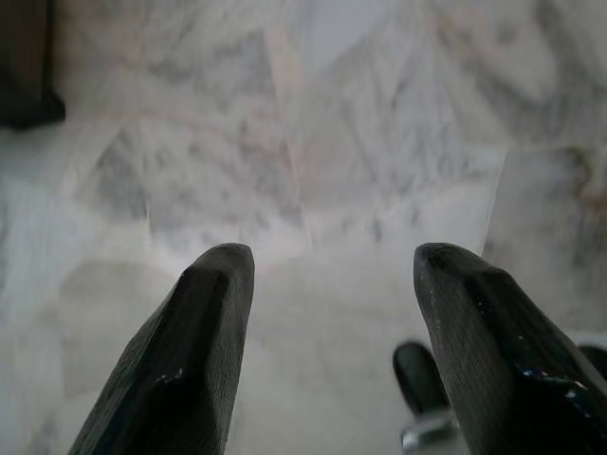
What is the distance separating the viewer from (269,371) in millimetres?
693

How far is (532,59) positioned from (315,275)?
59.8 cm

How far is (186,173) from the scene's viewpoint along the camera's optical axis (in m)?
0.809

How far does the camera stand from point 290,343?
2.270 ft

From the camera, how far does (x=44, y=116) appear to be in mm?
856

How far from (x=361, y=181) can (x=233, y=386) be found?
0.657m

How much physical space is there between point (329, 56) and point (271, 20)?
0.551ft

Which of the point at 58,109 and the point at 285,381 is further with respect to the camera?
the point at 58,109

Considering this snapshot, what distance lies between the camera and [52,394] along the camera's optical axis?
80.9cm

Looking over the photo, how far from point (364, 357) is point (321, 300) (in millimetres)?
122

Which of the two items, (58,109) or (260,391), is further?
(58,109)

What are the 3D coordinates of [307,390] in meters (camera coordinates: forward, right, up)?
(0.677, 0.005, -0.289)

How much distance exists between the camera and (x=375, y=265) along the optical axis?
0.683 meters

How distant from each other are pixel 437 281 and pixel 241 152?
74.0 centimetres

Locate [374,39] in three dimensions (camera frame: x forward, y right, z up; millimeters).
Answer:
(788, 142, 385)

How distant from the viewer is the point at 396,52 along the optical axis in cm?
77.1

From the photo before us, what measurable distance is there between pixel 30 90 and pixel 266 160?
0.504 meters

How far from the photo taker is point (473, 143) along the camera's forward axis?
0.698m

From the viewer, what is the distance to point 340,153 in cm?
73.6

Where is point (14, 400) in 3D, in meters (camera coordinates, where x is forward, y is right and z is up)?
(0.822, -0.619, -0.371)
